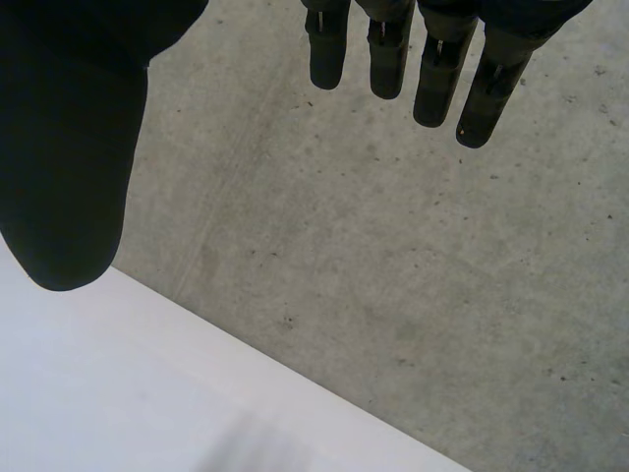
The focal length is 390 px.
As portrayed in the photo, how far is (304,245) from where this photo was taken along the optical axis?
0.670 metres

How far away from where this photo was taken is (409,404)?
2.147 feet

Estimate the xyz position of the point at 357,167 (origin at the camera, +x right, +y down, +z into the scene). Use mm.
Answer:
(77, -108, 647)

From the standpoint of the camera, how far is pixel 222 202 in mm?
691

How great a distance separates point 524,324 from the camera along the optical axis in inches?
24.25

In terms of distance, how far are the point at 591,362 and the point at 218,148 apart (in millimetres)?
703

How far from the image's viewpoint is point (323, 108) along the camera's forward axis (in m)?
0.651

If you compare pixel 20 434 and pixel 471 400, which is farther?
pixel 471 400

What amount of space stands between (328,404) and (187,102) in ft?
1.880

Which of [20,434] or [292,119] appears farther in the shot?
[292,119]

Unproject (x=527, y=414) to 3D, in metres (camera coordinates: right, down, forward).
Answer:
(0.351, 0.295, 0.623)

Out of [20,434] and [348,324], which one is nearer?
[20,434]

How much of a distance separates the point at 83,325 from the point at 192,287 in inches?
8.36

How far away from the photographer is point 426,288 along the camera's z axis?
0.639m

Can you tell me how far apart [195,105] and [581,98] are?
0.628 m

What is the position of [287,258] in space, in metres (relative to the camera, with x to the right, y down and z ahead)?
(-0.041, 0.044, 0.676)

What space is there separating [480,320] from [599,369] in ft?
0.631

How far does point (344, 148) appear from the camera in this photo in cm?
64.9

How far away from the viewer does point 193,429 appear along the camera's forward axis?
43.4 centimetres

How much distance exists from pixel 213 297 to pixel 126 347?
0.201 meters

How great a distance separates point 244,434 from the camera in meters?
0.466
